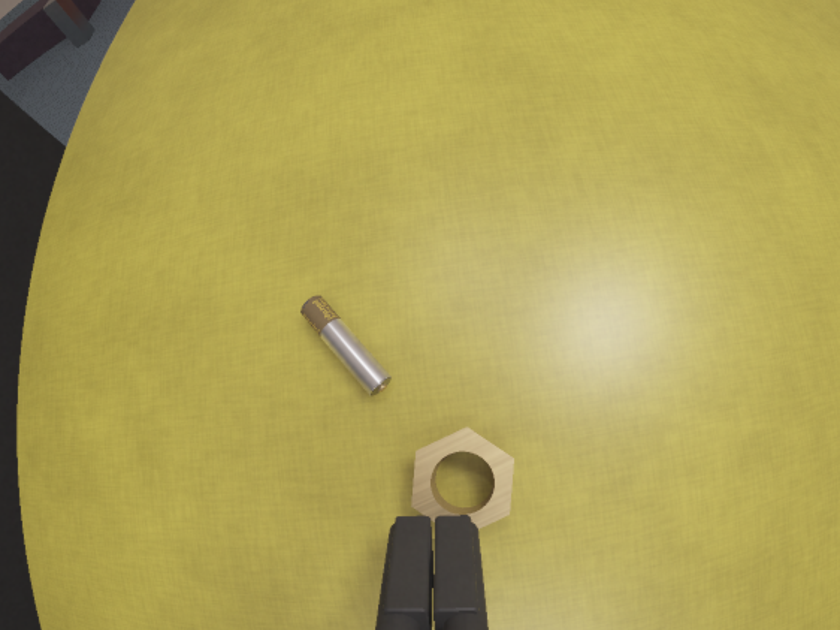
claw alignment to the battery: 0.032 metres left, 0.041 metres up
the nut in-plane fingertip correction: 0.009 metres right, 0.016 metres up
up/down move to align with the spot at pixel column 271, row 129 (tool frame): 0.135 metres up
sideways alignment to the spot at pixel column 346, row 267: 0.037 metres left
